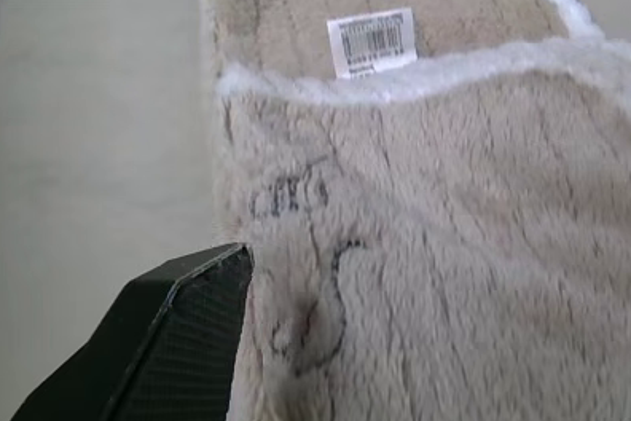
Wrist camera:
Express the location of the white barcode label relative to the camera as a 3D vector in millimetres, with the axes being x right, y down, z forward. (-10, -46, 162)
